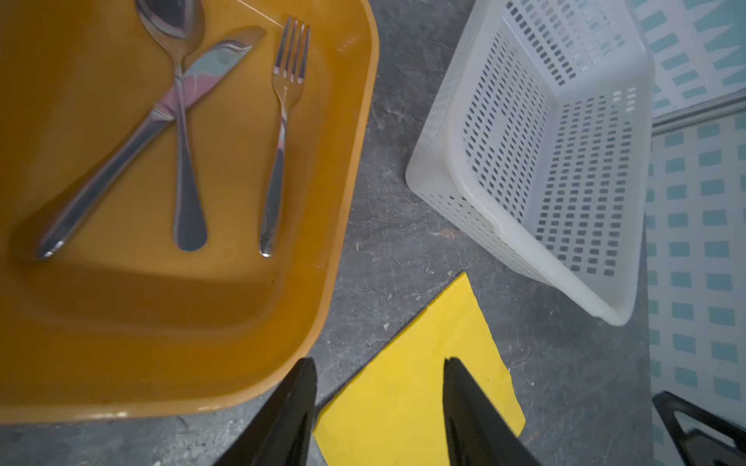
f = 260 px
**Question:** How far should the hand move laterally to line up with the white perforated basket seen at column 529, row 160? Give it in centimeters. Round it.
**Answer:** right: 21 centimeters

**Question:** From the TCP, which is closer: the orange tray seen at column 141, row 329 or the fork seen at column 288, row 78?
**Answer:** the orange tray

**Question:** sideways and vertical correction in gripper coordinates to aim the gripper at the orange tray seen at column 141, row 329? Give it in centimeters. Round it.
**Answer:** left: 14 centimeters and down: 3 centimeters

